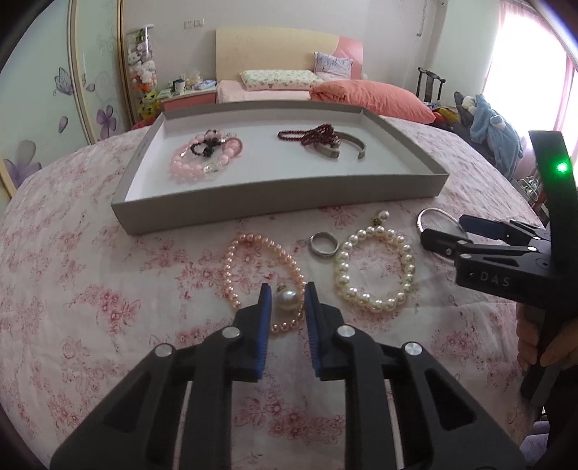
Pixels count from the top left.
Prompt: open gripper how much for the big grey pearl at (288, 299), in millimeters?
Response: The big grey pearl at (288, 299) has a width of 13mm.

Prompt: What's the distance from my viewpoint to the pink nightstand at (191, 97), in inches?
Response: The pink nightstand at (191, 97) is at a depth of 55.2in.

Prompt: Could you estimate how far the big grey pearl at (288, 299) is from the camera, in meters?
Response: The big grey pearl at (288, 299) lies at roughly 0.123m from the camera.

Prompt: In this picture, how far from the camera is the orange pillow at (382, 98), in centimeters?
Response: The orange pillow at (382, 98) sits 98.7cm from the camera.

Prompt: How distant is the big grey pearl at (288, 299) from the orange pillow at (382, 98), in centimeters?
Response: The actual distance between the orange pillow at (382, 98) and the big grey pearl at (288, 299) is close to 129.0cm.

